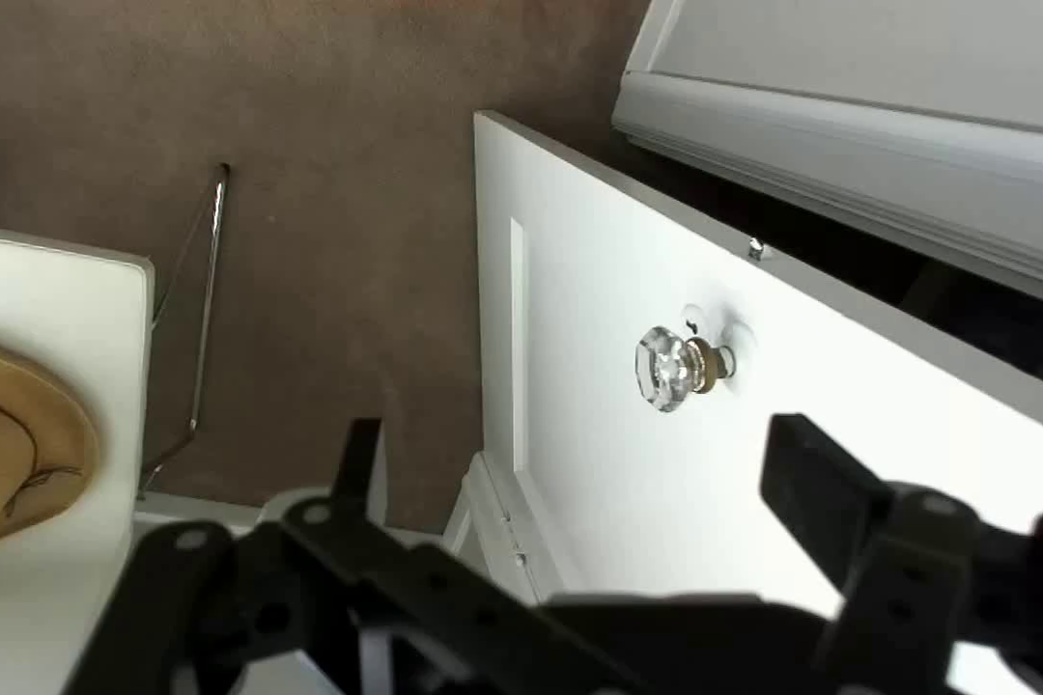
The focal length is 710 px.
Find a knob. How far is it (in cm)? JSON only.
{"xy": [682, 365], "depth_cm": 44.5}
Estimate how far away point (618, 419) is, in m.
0.713
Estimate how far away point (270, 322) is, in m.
1.337
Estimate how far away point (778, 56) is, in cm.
88.6
